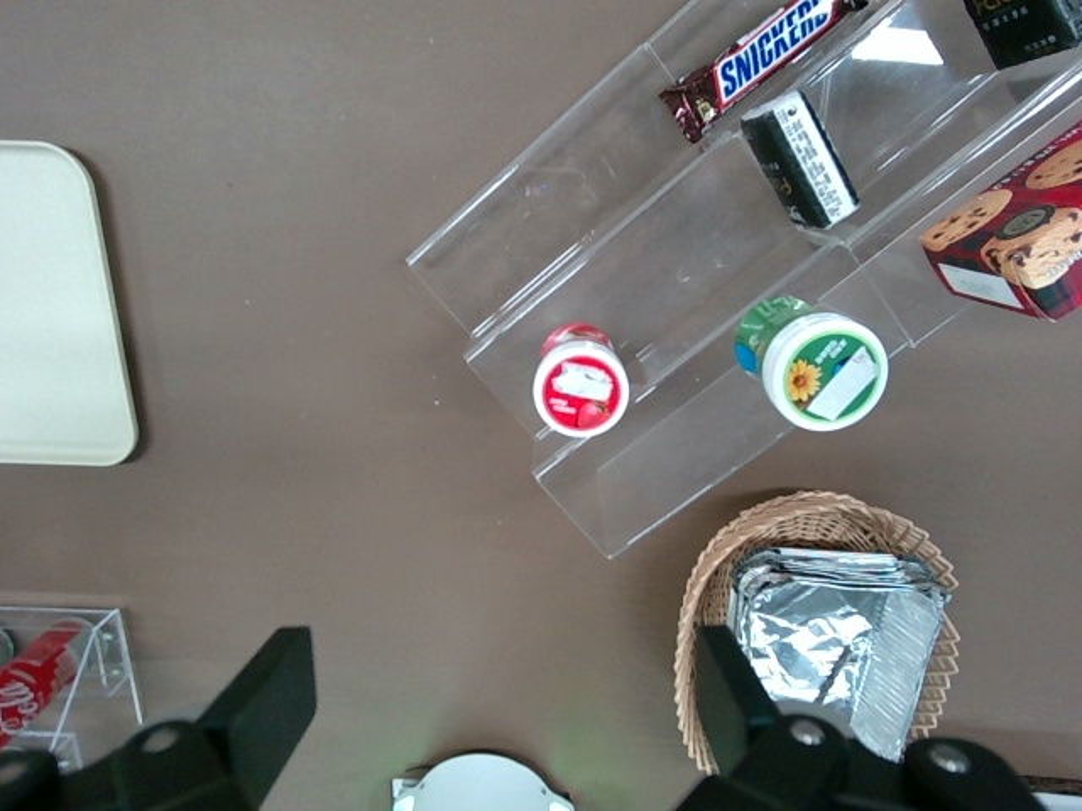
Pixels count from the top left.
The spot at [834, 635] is 0.056m above the work surface.
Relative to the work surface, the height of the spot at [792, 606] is 0.059m.
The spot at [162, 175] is 0.000m above the work surface.
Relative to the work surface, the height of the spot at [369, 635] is 0.000m.
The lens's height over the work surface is 0.528m.
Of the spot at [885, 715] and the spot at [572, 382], the spot at [885, 715] is lower.
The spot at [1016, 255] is 0.235m above the work surface.
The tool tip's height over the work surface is 0.397m.
